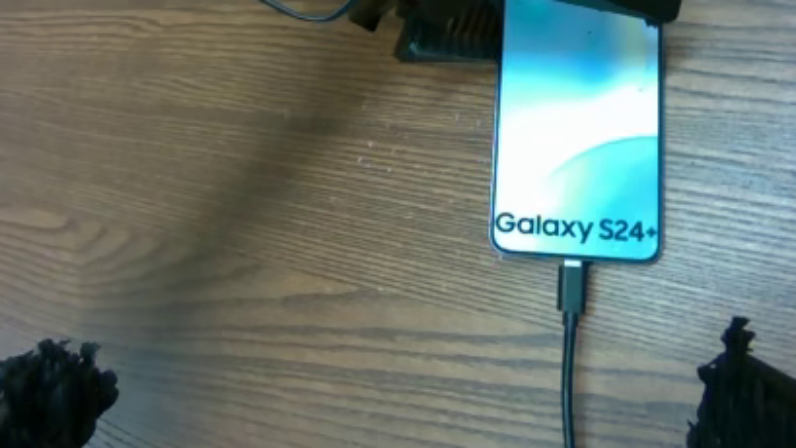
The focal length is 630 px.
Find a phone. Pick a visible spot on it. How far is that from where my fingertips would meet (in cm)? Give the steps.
Where the fingertips would meet: at (401, 381), depth: about 9.5 cm
Phone: at (578, 150), depth: about 29.8 cm
Ahead = object depth - fingertip depth = 29.8 - 9.5 = 20.3 cm
Right of the fingertips: about 8.3 cm
Down from the fingertips: about -3.4 cm
Total distance = sqrt(ahead^2 + right^2 + down^2) = sqrt(20.3^2 + 8.3^2 + (-3.4)^2) = 22.2 cm
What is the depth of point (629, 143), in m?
0.288
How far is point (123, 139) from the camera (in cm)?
45.5
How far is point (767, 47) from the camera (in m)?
0.278
